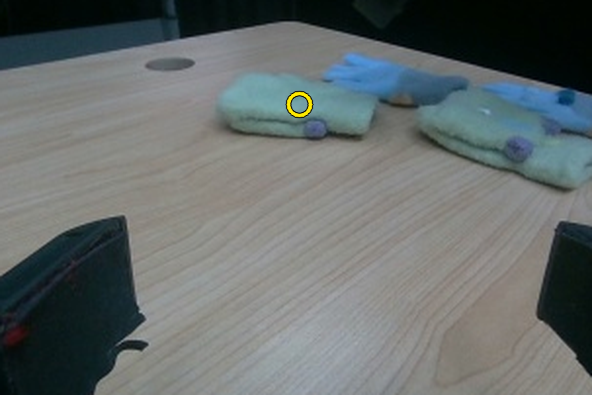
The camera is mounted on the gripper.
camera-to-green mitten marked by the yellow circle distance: 0.297 metres.
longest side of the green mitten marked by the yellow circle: 0.108 metres.
